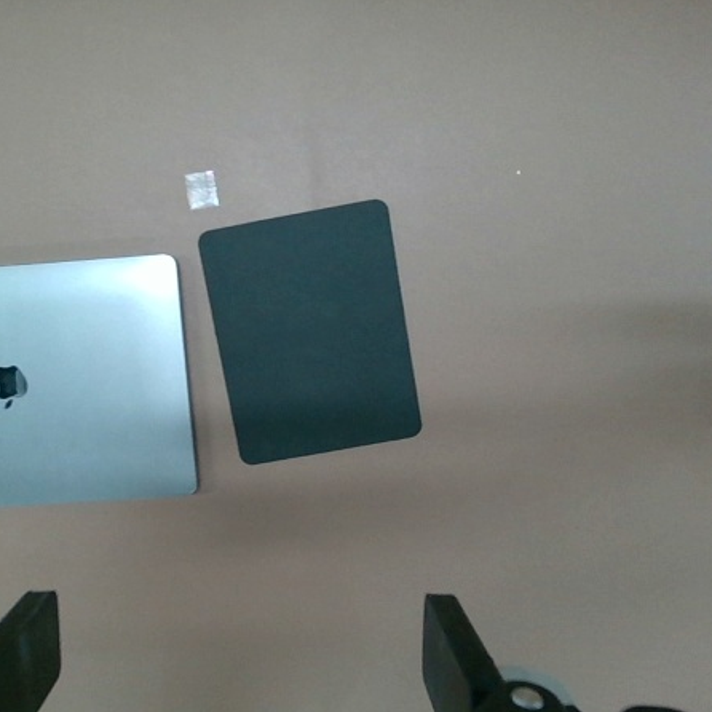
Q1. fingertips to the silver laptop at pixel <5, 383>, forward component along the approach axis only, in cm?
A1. 37.3

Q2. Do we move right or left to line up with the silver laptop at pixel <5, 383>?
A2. left

